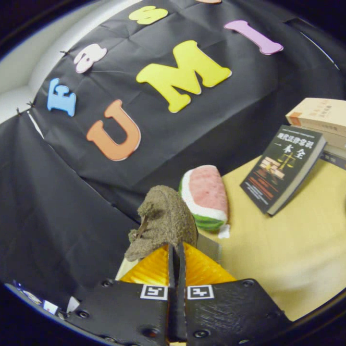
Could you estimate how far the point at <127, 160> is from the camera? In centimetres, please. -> About 85.9 centimetres.
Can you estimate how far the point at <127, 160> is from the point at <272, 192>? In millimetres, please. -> Close to 748 millimetres.
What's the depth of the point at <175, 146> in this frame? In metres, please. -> I'd say 0.750 metres.
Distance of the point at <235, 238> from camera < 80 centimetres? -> Yes
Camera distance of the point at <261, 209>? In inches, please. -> Somewhere near 14.0 inches.
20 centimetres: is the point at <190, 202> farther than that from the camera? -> Yes
